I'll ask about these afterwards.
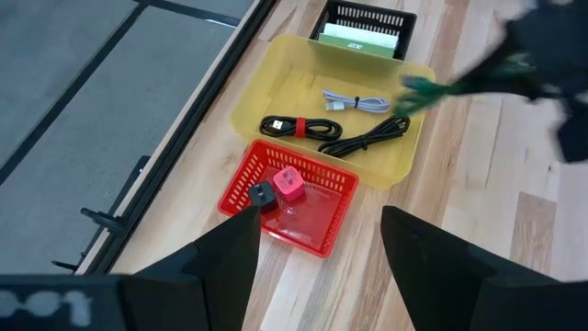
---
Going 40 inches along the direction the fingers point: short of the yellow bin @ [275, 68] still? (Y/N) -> N
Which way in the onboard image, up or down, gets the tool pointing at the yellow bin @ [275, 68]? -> Up, toward the yellow bin @ [275, 68].
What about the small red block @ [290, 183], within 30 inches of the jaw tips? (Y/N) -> Y
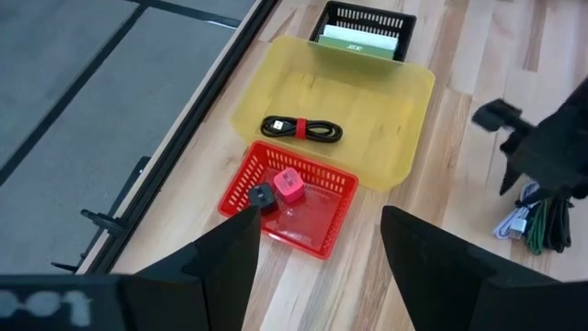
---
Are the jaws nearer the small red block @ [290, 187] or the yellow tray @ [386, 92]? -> the small red block
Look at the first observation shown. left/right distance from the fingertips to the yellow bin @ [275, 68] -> Should be 1.9 inches to the left.
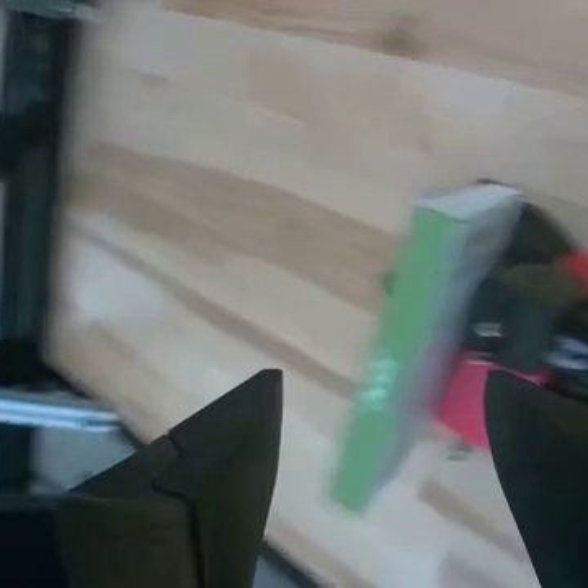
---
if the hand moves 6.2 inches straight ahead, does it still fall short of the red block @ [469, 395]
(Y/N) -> N
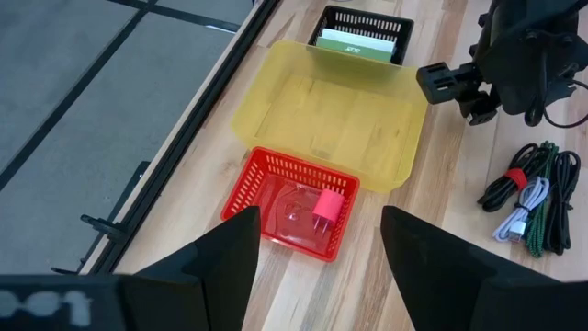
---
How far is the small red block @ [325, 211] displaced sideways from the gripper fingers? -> Close to 1.1 inches to the right.
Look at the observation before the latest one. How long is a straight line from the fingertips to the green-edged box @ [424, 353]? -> Around 2.6 inches to the green-edged box @ [424, 353].
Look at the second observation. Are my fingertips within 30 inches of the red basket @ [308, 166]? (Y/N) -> Y
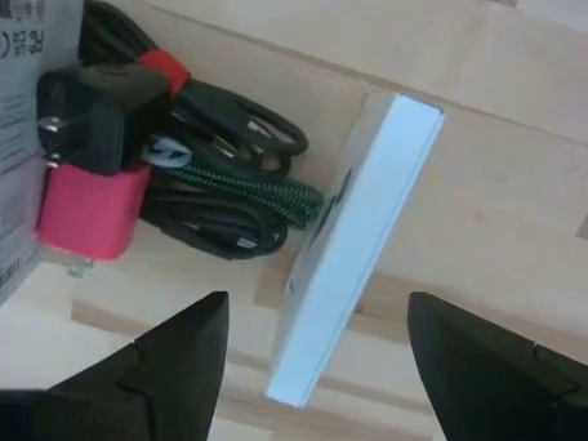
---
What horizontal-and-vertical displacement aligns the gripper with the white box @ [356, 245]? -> Needs 0.5 inches to the right and 0.2 inches up to point at the white box @ [356, 245].
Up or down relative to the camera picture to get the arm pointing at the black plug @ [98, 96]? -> Up, in its own frame.
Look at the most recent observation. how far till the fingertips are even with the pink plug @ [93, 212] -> 2.4 inches.
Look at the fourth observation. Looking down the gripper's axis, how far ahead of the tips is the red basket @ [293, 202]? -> 11.6 inches ahead.
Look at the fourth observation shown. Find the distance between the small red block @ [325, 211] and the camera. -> I'd estimate 15.5 inches.
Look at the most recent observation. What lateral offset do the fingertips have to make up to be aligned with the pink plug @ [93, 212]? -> 3.3 inches to the left, approximately.
